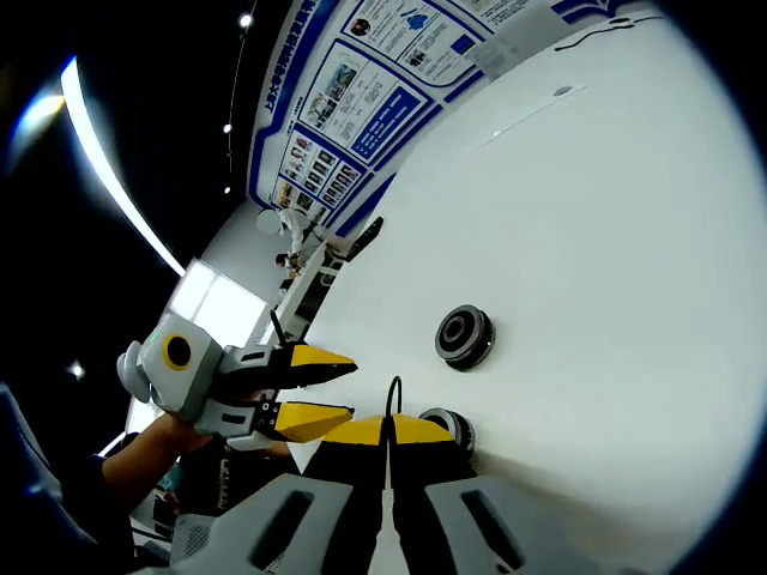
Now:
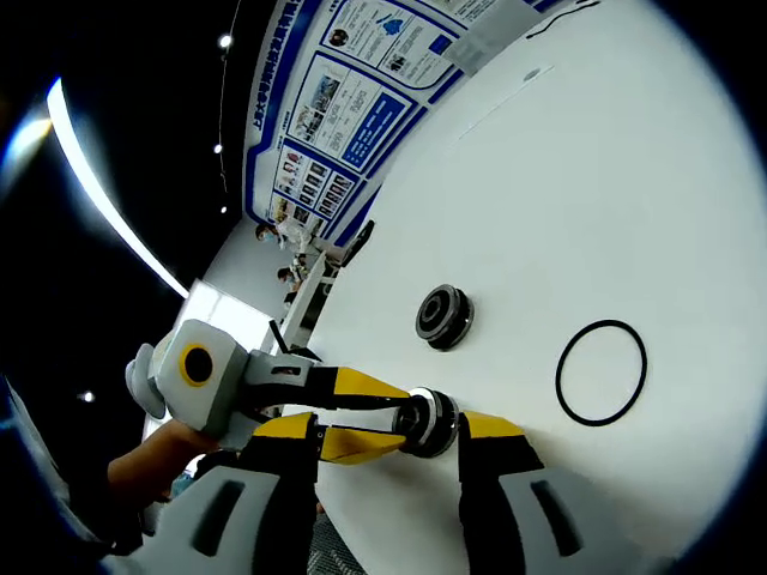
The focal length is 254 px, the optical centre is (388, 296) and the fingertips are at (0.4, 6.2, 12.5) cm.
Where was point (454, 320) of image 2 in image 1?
[478, 343]
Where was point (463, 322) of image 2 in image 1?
[485, 345]
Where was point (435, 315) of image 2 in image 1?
[458, 336]
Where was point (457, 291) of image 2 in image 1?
[481, 314]
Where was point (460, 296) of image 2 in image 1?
[484, 319]
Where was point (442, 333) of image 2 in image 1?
[465, 355]
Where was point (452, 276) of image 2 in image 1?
[472, 293]
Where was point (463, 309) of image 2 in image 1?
[486, 332]
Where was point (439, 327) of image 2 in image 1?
[462, 349]
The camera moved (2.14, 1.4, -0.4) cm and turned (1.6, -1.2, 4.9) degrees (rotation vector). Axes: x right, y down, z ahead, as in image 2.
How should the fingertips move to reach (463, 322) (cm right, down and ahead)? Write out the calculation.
Same point in image 1: (485, 345)
Lens distortion: too large to triangulate
Estimated depth ≈ 15.7 cm
Right of the camera ≈ 4.8 cm
Down from the camera ≈ 1.7 cm
Offset = (right, down, depth) − fingertips = (4.8, 1.7, 15.7) − (0.4, 6.2, 12.5) = (4.4, -4.5, 3.2) cm
Between the fingers? no
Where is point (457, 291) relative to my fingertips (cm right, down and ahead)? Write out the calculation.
Same point in image 1: (481, 314)
Lens distortion: too large to triangulate
Estimated depth ≈ 16.3 cm
Right of the camera = (x − centre x) × depth ÷ focal length = (457 − 388) × 16.3 ÷ 254 = 4.4 cm
Down from the camera = (y − centre y) × depth ÷ focal length = (291 − 296) × 16.3 ÷ 254 = -0.3 cm
Offset = (right, down, depth) − fingertips = (4.4, -0.3, 16.3) − (0.4, 6.2, 12.5) = (4.0, -6.5, 3.8) cm
Between the fingers? no
